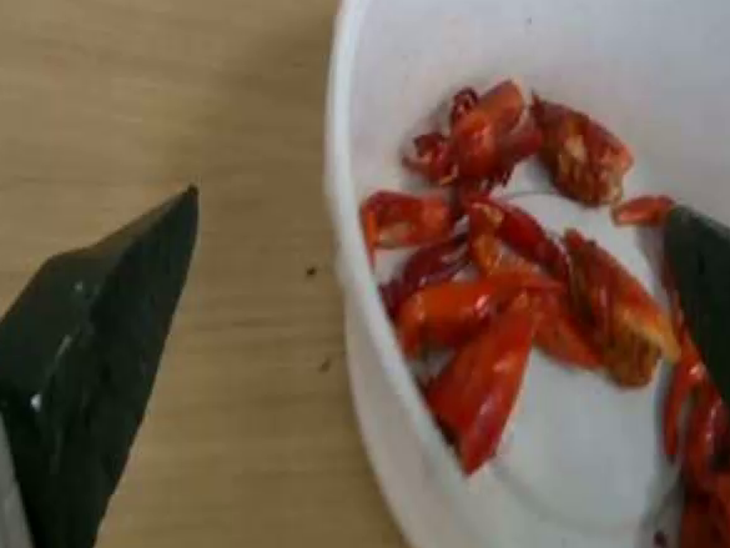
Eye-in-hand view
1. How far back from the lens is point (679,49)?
~245 millimeters
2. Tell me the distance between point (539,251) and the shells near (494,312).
~35 millimeters
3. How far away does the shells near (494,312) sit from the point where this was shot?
~224 millimeters
